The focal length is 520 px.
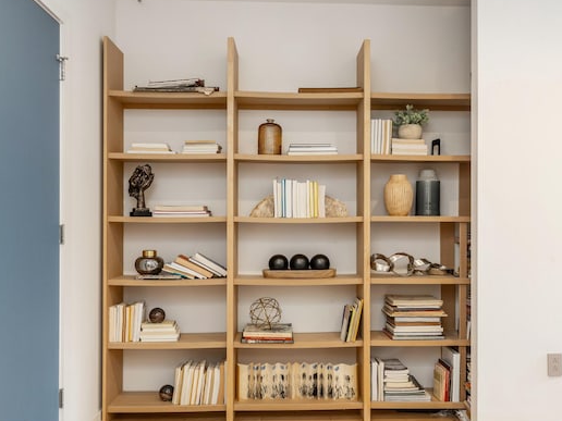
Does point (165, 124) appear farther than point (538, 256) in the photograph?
Yes

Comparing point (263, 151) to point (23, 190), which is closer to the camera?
point (23, 190)

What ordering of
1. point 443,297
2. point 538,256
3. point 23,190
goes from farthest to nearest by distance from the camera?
point 443,297, point 538,256, point 23,190

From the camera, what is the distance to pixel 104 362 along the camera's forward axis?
3069 millimetres

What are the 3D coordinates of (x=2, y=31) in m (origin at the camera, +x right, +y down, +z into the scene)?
(-1.07, -0.69, 2.05)

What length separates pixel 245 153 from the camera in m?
3.26

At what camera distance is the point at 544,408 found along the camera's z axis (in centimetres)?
276

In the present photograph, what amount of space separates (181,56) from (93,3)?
0.62 metres

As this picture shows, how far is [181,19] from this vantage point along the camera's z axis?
3.45 meters

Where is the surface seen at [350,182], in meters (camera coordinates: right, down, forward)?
(0.46, -0.19, 3.43)

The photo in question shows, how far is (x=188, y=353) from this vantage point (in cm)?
341

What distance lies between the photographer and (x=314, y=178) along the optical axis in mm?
3426

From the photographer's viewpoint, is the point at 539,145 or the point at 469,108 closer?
the point at 539,145

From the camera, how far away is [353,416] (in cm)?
320

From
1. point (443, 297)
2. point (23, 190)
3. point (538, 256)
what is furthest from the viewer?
point (443, 297)

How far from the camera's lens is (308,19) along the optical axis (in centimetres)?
344

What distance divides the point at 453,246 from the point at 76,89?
96.6 inches

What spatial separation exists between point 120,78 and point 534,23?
2.50m

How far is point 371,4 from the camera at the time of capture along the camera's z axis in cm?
344

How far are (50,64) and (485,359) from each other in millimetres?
2661

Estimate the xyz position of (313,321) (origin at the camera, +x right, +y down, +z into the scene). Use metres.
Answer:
(0.21, 0.73, 3.40)

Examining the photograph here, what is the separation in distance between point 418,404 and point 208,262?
153cm

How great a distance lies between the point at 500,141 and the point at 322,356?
174 cm
